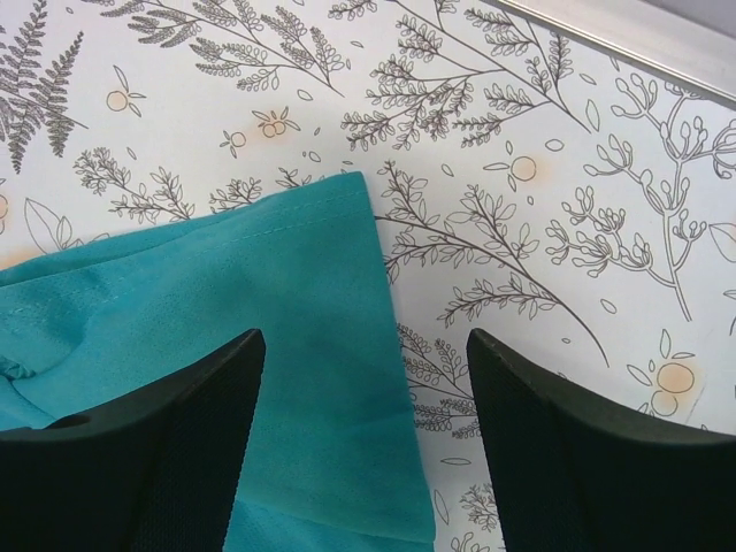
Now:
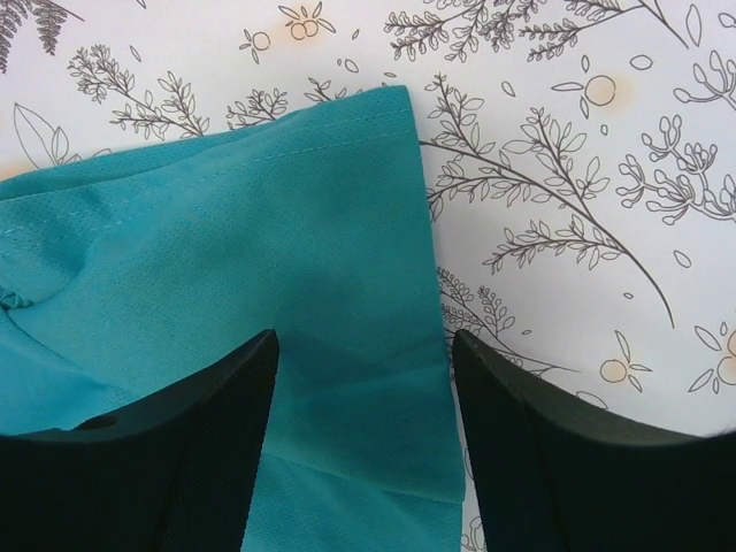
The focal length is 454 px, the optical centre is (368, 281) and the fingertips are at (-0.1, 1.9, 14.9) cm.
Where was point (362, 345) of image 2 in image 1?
[334, 397]
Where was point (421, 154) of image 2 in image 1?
[377, 227]
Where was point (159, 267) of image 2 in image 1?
[151, 335]
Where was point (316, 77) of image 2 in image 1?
[285, 167]
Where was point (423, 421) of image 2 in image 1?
[394, 464]
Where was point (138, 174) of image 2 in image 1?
[133, 254]
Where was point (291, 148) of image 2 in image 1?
[264, 228]
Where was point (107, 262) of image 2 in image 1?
[104, 333]
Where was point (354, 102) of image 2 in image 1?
[318, 187]
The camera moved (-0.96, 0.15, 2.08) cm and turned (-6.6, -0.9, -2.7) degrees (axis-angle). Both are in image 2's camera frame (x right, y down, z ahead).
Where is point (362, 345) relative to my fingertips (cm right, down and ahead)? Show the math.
Same point in image 1: (334, 397)
Lens distortion: small
With the camera's turn undone = (334, 397) rotated by (6.6, 0.9, 2.7) degrees = (338, 341)
Shift in x = 338 - 362 = -24 px
Pixels from centre = 338 - 368 = -30 px
Depth = (focal length * move right - pixels from centre * move ahead) / shift = (454 * (-0.96) - (-30) * 2.08) / (-24) = (-435.84 - (-62.4)) / (-24) = -373.44 / (-24) = 15.6 cm
Right of the camera = (x - centre x) * depth / focal length = (362 - 368) * 15.6 / 454 = -0.2 cm
Down from the camera = (y - centre y) * depth / focal length = (345 - 281) * 15.6 / 454 = 2.2 cm
From the fingertips = (right, down, depth) - fingertips = (-0.2, 2.2, 15.6) - (-0.1, 1.9, 14.9) = (-0.1, 0.3, 0.7) cm
Between the fingers? yes
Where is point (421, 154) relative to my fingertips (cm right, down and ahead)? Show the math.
Same point in image 1: (377, 227)
Lens distortion: small
With the camera's turn undone = (377, 227) rotated by (6.6, 0.9, 2.7) degrees = (388, 174)
Shift in x = 388 - 421 = -33 px
Pixels from centre = 388 - 368 = 20 px
Depth = (focal length * move right - pixels from centre * move ahead) / shift = (454 * (-0.96) - 20 * 2.08) / (-33) = (-435.84 - 41.6) / (-33) = -477.44 / (-33) = 14.5 cm
Right of the camera = (x - centre x) * depth / focal length = (421 - 368) * 14.5 / 454 = 1.7 cm
Down from the camera = (y - centre y) * depth / focal length = (154 - 281) * 14.5 / 454 = -4.1 cm
From the fingertips = (right, down, depth) - fingertips = (1.7, -4.1, 14.5) - (-0.1, 1.9, 14.9) = (1.8, -6.0, -0.4) cm
Between the fingers? no
